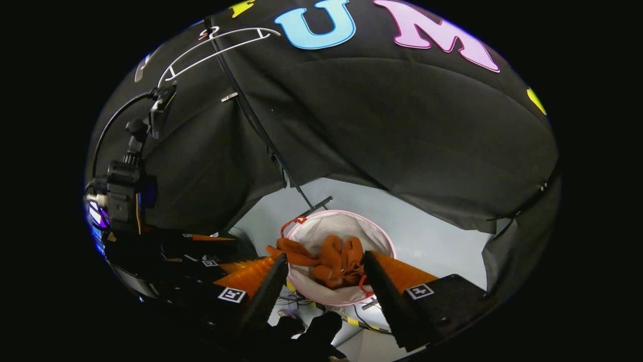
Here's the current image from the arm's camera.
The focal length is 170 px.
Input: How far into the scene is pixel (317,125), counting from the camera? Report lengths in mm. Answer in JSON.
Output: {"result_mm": 784}
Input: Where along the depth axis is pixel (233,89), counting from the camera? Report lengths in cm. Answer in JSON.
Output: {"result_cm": 62.3}
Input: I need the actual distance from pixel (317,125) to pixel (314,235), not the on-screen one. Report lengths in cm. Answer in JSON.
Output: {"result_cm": 60.5}
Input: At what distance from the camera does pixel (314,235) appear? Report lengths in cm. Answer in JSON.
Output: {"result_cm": 62.5}
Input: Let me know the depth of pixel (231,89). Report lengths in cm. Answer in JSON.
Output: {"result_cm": 61.9}
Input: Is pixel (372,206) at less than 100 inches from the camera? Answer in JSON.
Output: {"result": true}
